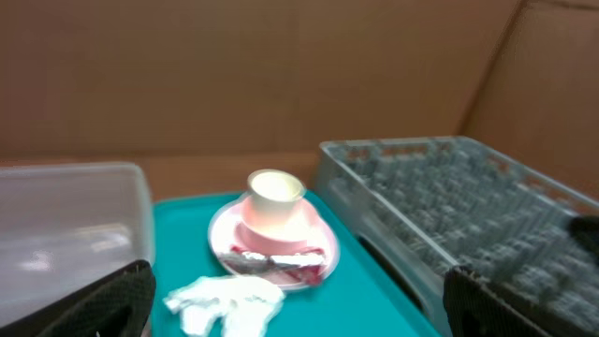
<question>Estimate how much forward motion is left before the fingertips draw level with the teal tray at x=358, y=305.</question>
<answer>8.0 in</answer>
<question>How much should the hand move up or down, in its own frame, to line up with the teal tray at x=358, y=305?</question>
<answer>10.2 in down</answer>
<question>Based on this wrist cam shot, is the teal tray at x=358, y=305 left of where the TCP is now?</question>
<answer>No</answer>
